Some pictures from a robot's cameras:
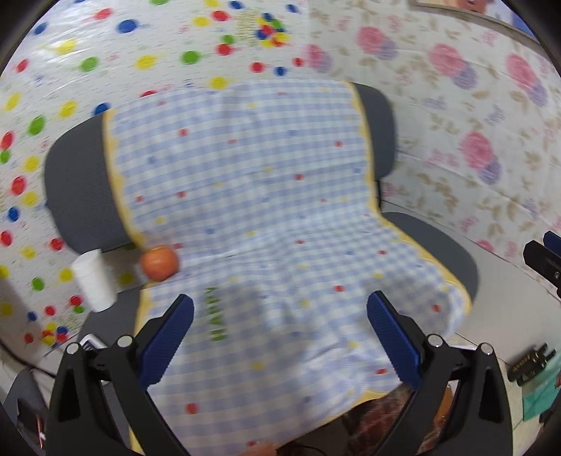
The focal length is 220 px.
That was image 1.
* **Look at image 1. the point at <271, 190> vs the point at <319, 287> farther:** the point at <271, 190>
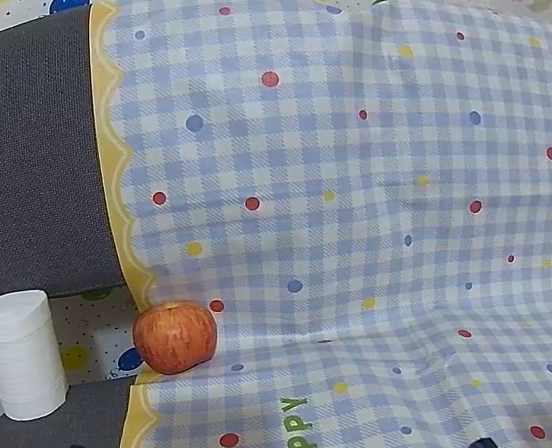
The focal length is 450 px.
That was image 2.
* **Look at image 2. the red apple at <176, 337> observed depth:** 0.397 metres
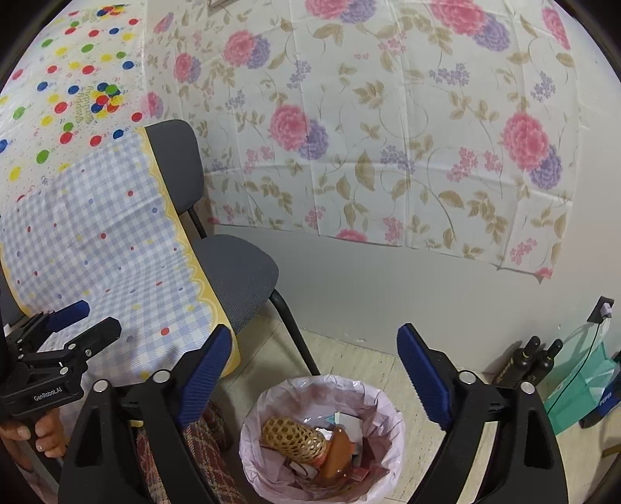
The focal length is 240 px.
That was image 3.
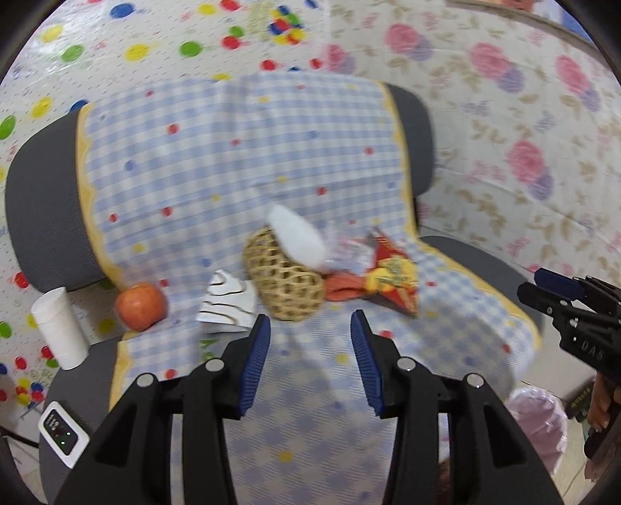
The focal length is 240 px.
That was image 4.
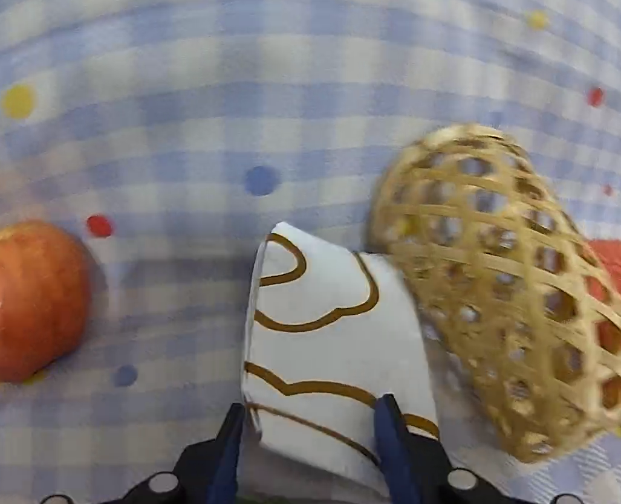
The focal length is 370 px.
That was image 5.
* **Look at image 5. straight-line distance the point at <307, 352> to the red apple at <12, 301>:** 0.117 metres
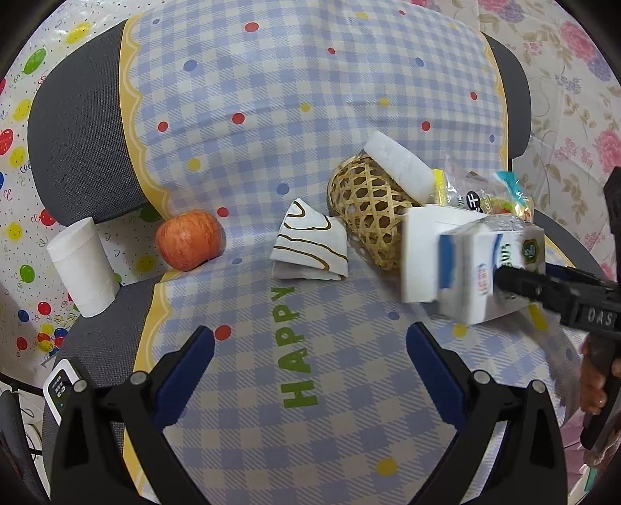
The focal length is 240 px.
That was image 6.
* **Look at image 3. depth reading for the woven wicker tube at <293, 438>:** 0.359 metres
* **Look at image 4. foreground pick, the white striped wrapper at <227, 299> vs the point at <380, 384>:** the point at <380, 384>
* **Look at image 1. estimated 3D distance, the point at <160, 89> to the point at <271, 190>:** 0.390 metres
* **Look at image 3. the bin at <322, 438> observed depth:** 0.408 metres
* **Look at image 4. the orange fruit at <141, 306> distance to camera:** 0.270 metres
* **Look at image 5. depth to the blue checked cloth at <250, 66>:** 0.124 metres
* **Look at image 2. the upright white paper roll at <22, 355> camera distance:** 0.336 metres
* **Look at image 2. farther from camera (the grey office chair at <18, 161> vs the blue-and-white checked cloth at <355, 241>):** the blue-and-white checked cloth
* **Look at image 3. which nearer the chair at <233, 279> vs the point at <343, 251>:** the chair at <233, 279>
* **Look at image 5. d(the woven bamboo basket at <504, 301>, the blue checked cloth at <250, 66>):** 0.120 metres
